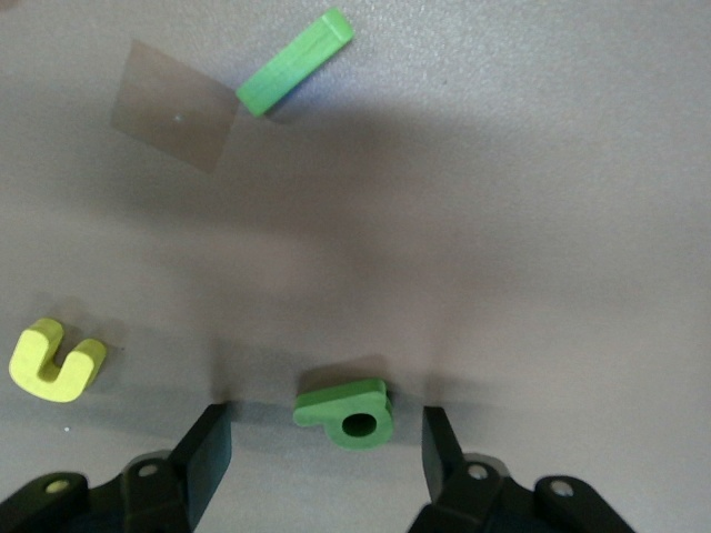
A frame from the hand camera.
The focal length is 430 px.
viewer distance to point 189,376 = 14.7 cm.
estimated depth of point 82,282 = 13.4 cm.
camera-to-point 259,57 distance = 11.1 cm.
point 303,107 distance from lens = 11.6 cm.
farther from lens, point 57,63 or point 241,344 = Point 241,344.
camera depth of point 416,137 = 11.9 cm.
